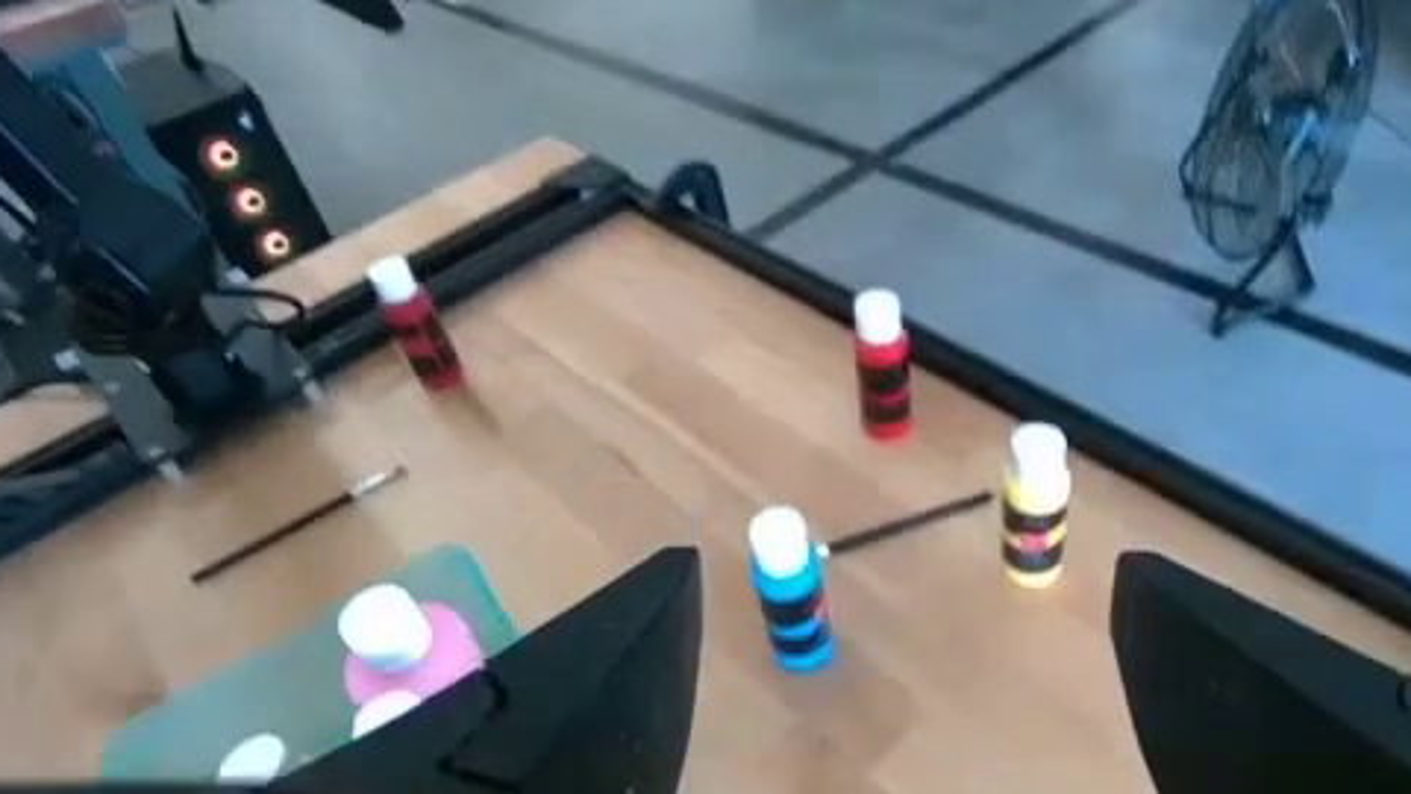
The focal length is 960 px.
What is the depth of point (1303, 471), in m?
1.630
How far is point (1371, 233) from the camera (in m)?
2.064
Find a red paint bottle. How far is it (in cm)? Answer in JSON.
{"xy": [410, 313], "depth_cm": 66.8}
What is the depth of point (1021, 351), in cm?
192.4
